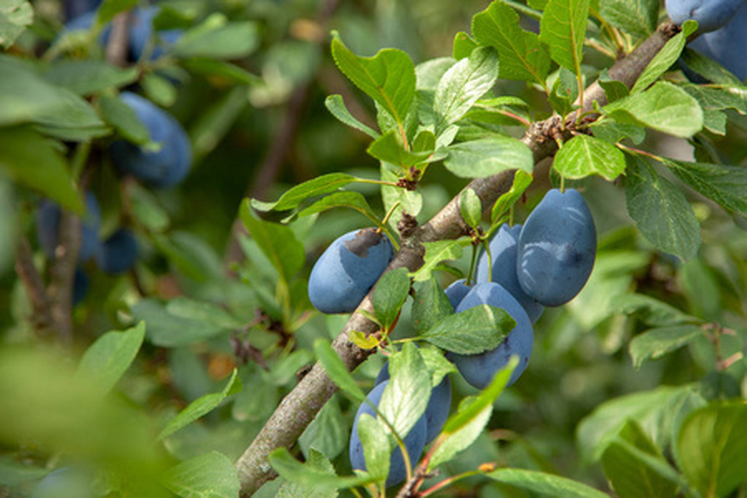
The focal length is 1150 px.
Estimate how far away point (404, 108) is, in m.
0.37
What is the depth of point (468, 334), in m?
0.36
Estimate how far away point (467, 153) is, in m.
0.35
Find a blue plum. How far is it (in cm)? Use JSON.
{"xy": [556, 248], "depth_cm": 38.1}
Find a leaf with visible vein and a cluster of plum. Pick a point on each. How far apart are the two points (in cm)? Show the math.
Leaf with visible vein: at (661, 211), depth ≈ 38.4 cm
Cluster of plum: at (498, 283), depth ≈ 40.0 cm
Difference across the image ≈ 5.8 cm
Depth difference = 40.0 - 38.4 = 1.6 cm
Straight-line distance = √(difference across the image² + depth difference²) = √(5.8² + 1.6²) = 6.0 cm
